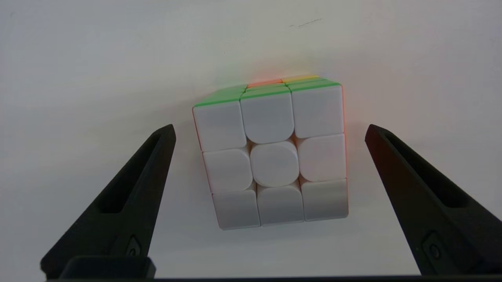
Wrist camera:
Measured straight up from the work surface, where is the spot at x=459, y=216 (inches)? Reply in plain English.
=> Relative to the work surface, the height of the spot at x=459, y=216 is 3.3 in.
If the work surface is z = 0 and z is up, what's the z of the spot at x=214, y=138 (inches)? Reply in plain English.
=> Measured up from the work surface, the spot at x=214, y=138 is at 2.2 in.
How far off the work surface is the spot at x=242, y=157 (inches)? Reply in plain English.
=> The spot at x=242, y=157 is 2.2 in above the work surface.
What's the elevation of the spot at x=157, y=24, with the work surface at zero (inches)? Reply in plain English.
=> The spot at x=157, y=24 is 0.0 in above the work surface.
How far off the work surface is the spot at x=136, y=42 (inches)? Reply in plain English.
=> Relative to the work surface, the height of the spot at x=136, y=42 is 0.0 in.
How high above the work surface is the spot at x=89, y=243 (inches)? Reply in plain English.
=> Relative to the work surface, the height of the spot at x=89, y=243 is 3.8 in.
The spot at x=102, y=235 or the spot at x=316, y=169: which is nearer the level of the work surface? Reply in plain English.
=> The one that's lower is the spot at x=316, y=169.
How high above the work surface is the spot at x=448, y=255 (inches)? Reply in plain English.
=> Relative to the work surface, the height of the spot at x=448, y=255 is 3.5 in.
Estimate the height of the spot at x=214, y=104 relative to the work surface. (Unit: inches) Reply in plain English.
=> Measured up from the work surface, the spot at x=214, y=104 is at 2.1 in.
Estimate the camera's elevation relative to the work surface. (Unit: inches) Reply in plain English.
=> The lens's height over the work surface is 5.8 in.
